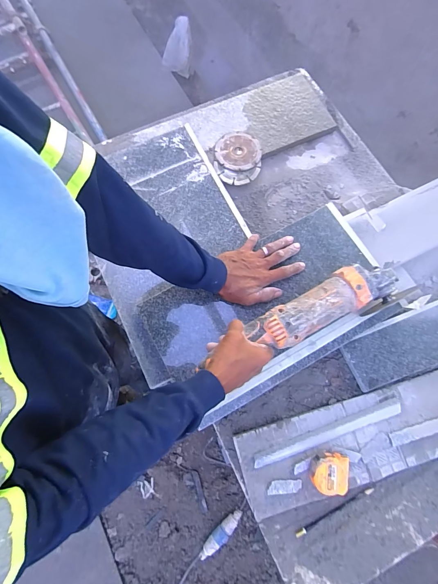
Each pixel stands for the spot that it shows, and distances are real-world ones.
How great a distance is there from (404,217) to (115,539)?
1.372 m

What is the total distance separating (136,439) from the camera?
13.67 inches

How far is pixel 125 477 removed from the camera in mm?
331

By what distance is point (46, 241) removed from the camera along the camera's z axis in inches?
10.24

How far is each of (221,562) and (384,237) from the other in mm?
1210

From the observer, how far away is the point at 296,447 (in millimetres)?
513

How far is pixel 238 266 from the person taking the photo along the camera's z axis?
1.787 feet

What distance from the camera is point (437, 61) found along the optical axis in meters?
0.895

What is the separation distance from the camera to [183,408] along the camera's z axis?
14.98 inches

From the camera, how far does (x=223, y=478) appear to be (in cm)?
117.5

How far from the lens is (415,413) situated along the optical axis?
52.4 centimetres

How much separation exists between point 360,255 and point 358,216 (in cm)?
9.4

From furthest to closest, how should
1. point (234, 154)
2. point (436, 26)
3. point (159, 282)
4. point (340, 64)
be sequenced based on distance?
point (340, 64)
point (436, 26)
point (234, 154)
point (159, 282)

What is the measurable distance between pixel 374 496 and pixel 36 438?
1.713 feet

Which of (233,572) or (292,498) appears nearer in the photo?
(292,498)

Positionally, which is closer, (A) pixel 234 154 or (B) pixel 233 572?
(A) pixel 234 154

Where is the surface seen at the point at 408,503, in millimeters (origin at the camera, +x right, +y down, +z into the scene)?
(312, 349, 503)

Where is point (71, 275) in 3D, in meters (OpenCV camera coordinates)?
(-0.140, -0.016, 0.289)

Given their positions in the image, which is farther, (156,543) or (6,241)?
(156,543)

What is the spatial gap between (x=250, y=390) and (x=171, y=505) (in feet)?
3.040

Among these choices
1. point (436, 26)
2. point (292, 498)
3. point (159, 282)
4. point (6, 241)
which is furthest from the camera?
point (436, 26)

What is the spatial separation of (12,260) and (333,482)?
1.718 ft

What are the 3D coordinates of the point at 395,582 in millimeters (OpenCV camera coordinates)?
(591, 972, 1021)
